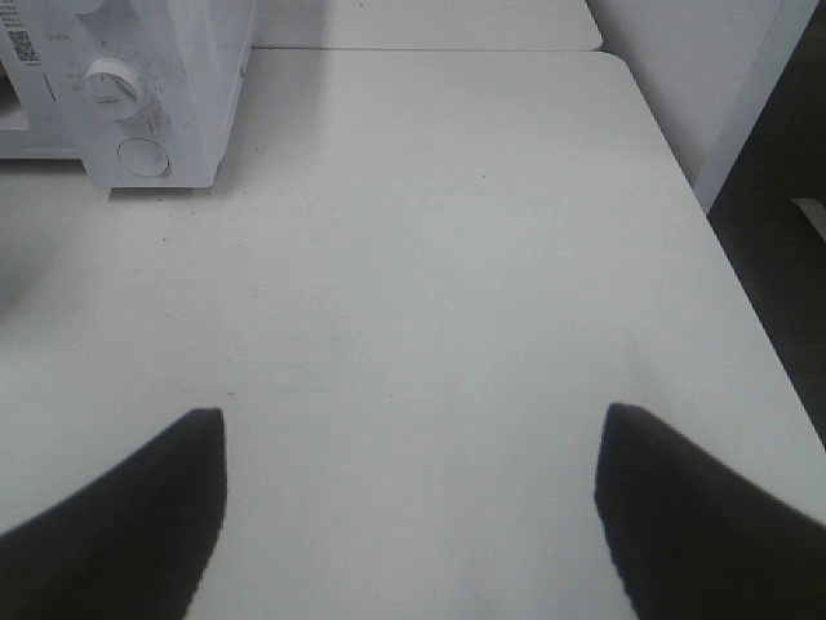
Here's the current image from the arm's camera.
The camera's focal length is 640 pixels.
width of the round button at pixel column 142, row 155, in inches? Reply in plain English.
The round button at pixel column 142, row 155 is approximately 1.4 in in width.
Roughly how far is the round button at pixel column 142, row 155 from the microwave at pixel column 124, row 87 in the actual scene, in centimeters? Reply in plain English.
A string stretched from the round button at pixel column 142, row 155 to the microwave at pixel column 124, row 87 would measure 7.0 cm.
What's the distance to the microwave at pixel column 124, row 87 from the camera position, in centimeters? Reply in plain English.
In this image, the depth of the microwave at pixel column 124, row 87 is roughly 42.5 cm.
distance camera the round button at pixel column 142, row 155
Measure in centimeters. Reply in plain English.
The estimated depth of the round button at pixel column 142, row 155 from the camera is 48.5 cm.
